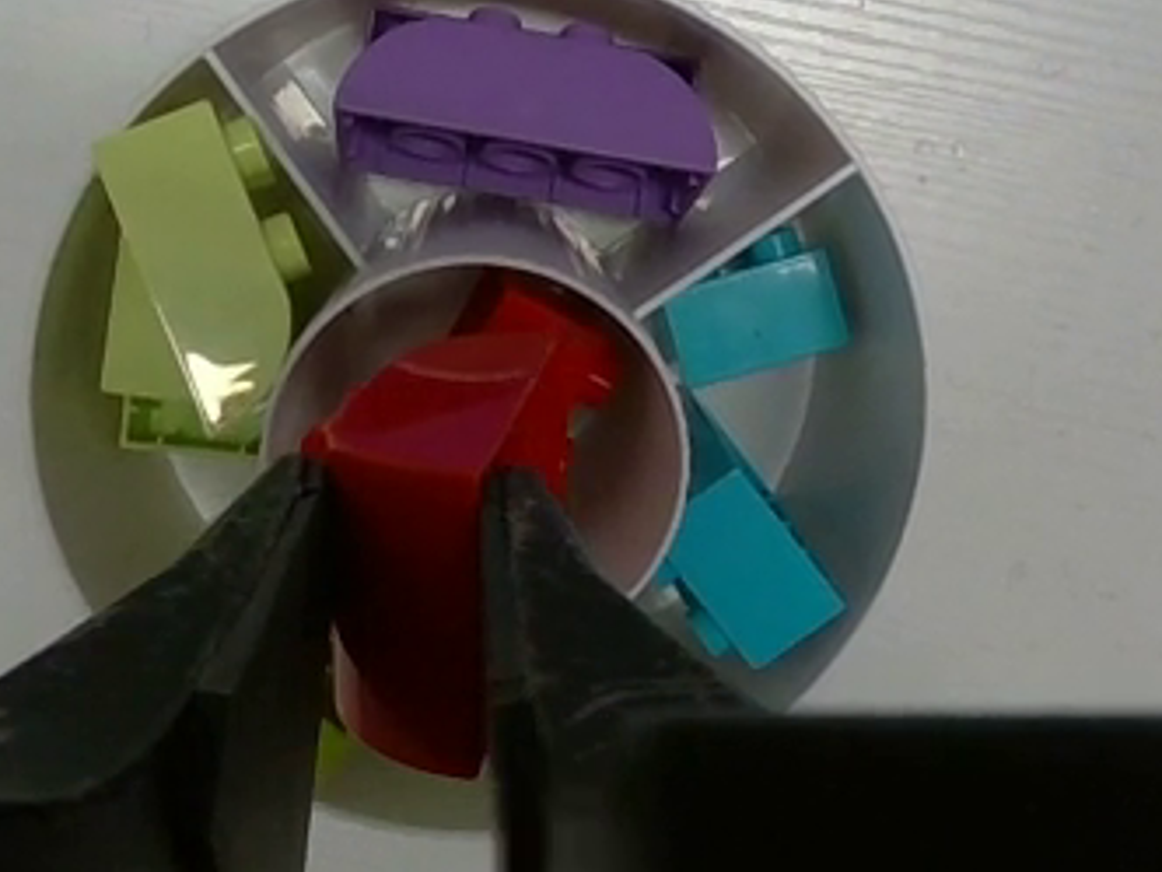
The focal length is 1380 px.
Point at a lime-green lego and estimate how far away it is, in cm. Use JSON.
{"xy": [194, 274], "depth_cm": 20.2}
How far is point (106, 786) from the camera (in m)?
0.066
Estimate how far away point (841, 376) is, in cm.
25.5
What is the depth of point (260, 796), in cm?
11.2
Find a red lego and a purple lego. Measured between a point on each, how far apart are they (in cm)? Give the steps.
Red lego: at (428, 537), depth ≈ 14.0 cm
Purple lego: at (519, 106), depth ≈ 22.3 cm
Gap in the image plane ≈ 5.9 cm
Depth gap = 22.3 − 14.0 = 8.3 cm
Distance = √(gap in the image plane² + depth gap²) = √(5.9² + 8.3²) = 10.2 cm
